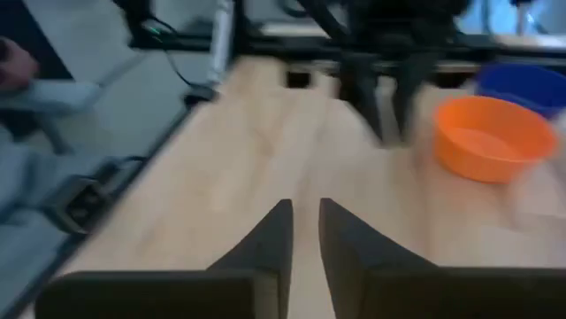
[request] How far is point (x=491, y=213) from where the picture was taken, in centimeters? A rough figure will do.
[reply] 29 centimeters
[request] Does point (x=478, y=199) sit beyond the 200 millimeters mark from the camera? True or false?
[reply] True
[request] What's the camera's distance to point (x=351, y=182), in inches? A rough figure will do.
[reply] 13 inches
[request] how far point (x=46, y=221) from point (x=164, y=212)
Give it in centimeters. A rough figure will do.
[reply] 11 centimeters
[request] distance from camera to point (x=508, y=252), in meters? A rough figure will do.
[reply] 0.26 meters
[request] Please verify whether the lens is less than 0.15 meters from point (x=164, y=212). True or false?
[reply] False
